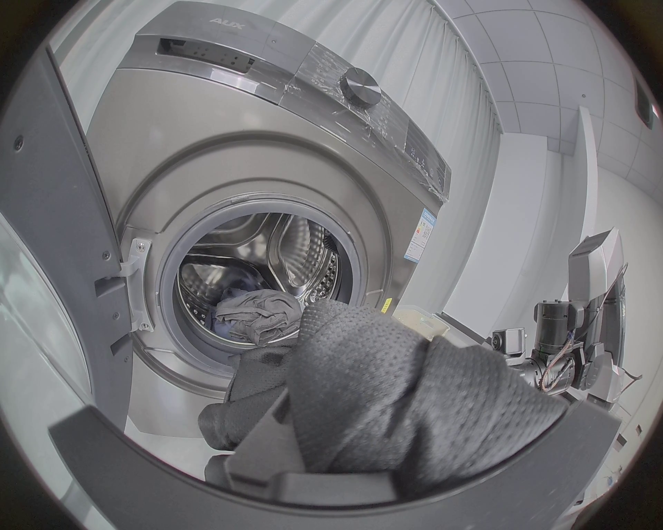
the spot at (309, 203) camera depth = 22.5 cm
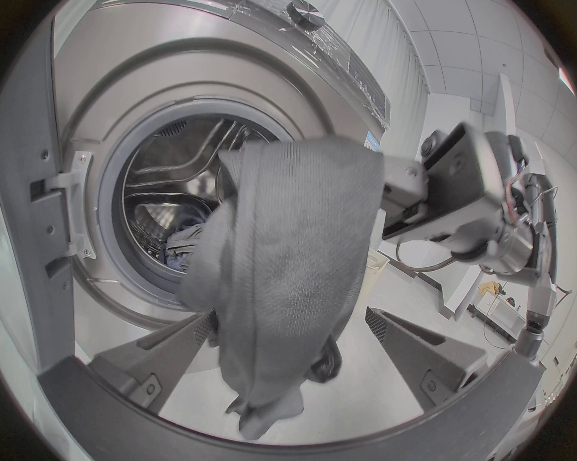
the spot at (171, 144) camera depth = 32.7 cm
